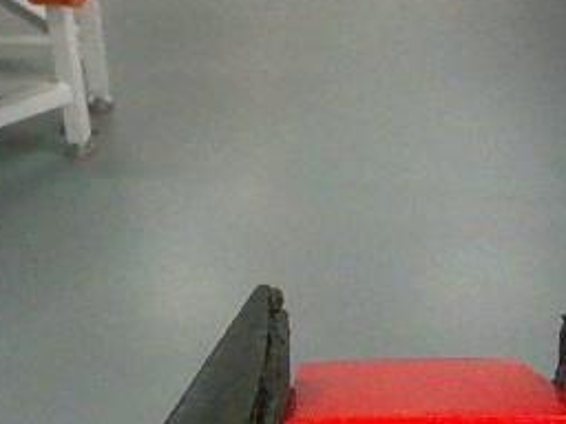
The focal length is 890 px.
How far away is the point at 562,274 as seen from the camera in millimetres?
1643

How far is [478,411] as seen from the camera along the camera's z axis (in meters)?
0.085

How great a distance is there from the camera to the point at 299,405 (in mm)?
79

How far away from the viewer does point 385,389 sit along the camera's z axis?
0.304ft

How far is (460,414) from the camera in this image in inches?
3.36

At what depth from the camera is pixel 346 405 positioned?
0.088 m

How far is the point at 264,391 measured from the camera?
8.1 centimetres
